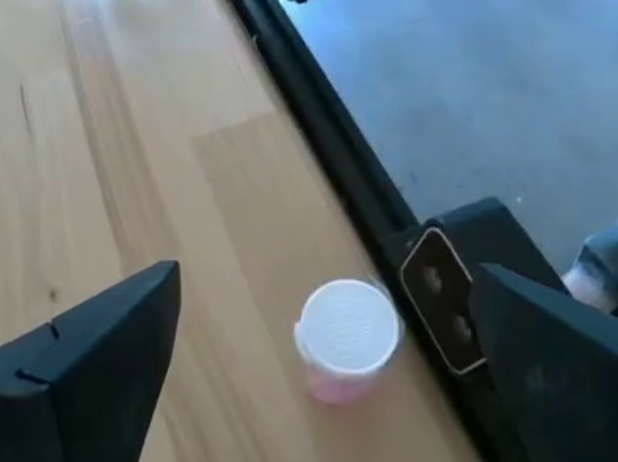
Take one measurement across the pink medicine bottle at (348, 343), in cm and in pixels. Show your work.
Real size ≈ 2.5 cm
Endpoints: (301, 315), (384, 365)
Size in the image = sqrt((384 - 301)^2 + (365 - 315)^2) = 97 px
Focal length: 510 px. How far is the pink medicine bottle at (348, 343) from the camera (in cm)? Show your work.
Distance from the camera = focal length * real size / size in the image = 510 * 2.5 / 97 = 13.1 cm
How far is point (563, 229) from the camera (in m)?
1.114
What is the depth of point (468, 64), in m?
1.374
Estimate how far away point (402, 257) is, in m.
0.209
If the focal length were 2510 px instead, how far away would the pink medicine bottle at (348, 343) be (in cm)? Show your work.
Distance from the camera = focal length * real size / size in the image = 2510 * 2.5 / 97 = 64.7 cm
